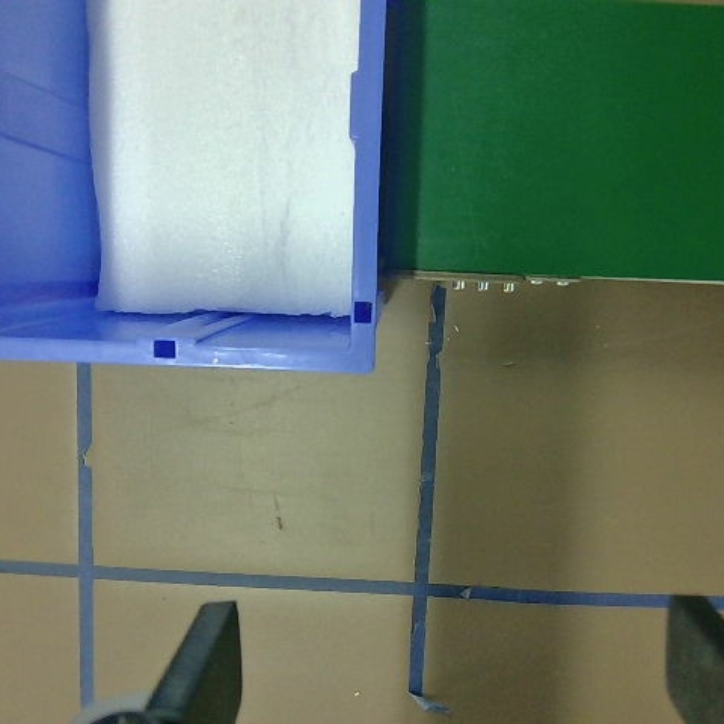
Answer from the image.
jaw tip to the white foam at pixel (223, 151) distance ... 14 in.
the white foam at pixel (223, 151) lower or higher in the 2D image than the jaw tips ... Higher.
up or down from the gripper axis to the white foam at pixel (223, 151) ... Up.
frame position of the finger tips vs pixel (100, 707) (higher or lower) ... Higher.
